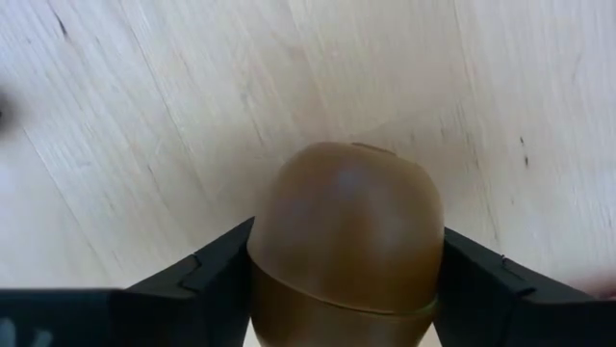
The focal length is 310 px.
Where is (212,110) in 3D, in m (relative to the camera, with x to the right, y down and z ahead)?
(-0.031, -0.021, 0.099)

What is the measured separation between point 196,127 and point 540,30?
0.111 meters

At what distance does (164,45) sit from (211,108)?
2.3cm

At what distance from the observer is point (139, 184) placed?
4.14 inches

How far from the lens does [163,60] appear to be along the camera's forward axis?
95 mm

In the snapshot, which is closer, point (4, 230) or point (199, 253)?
point (199, 253)

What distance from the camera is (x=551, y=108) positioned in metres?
0.100

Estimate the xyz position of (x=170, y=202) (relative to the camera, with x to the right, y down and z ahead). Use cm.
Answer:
(-4.8, 0.9, 10.7)

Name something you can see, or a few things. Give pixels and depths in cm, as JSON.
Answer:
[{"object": "brown kiwi", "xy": [346, 226], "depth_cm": 7.2}]

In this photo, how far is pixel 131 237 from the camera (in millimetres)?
110

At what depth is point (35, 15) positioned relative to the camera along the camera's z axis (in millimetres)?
91

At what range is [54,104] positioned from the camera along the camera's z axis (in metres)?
0.098

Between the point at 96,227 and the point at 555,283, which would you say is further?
the point at 96,227

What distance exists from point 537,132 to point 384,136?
5.1 centimetres

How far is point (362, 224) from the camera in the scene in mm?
72

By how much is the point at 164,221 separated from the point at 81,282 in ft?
0.138

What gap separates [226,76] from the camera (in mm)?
96
